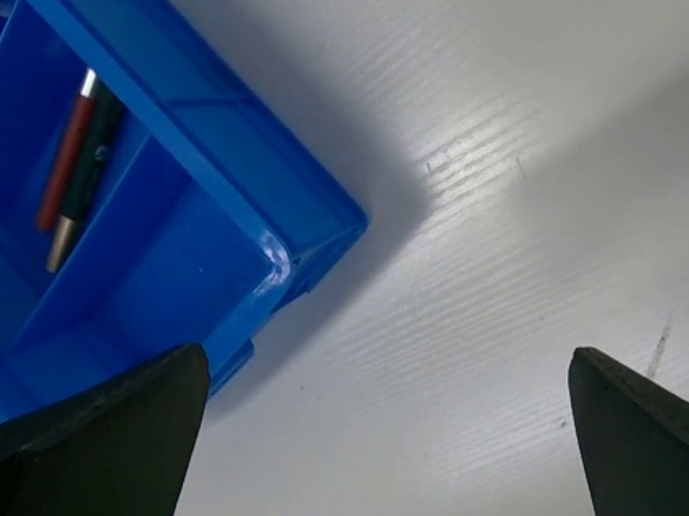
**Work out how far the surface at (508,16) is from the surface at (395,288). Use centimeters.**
13.3 centimeters

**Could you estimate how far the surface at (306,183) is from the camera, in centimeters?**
29.8 centimeters

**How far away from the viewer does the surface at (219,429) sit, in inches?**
15.1 inches

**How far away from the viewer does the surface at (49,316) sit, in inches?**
13.8 inches

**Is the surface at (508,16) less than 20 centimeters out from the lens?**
no

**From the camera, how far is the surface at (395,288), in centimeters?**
31.1 centimeters

